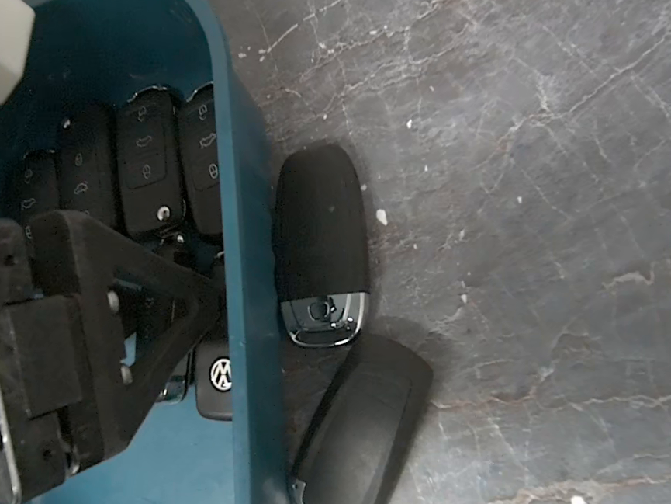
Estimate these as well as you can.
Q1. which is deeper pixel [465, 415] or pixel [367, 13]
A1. Pixel [367, 13] lies farther out.

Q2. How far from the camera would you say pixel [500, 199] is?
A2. About 21.3 centimeters.

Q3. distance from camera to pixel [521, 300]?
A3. About 20.3 centimeters.

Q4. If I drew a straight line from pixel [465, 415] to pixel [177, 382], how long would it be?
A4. Looks like 11.8 centimeters.

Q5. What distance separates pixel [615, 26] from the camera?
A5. Its depth is about 21.3 centimeters.

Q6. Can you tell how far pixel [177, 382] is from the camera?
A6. It's 21.2 centimeters away.

